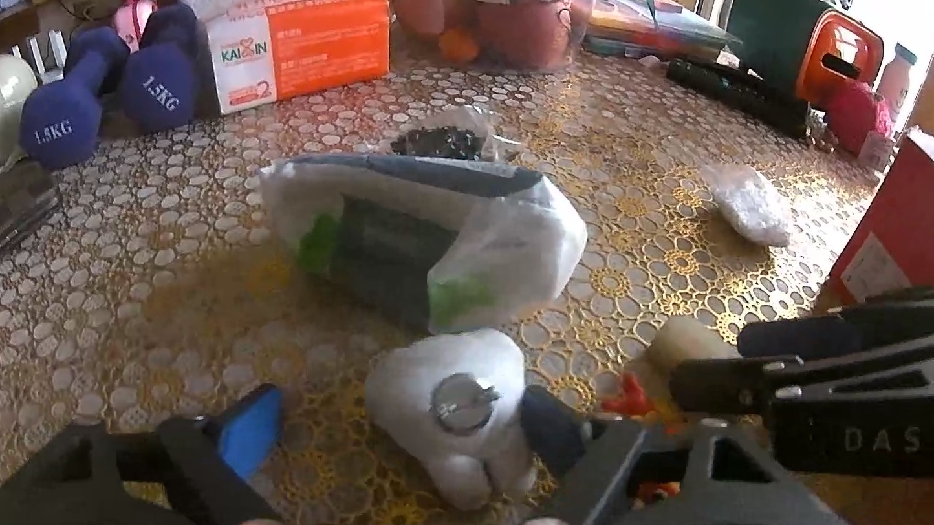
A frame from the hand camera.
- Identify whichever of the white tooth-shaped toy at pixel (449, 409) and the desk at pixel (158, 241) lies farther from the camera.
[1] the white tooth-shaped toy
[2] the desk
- [2]
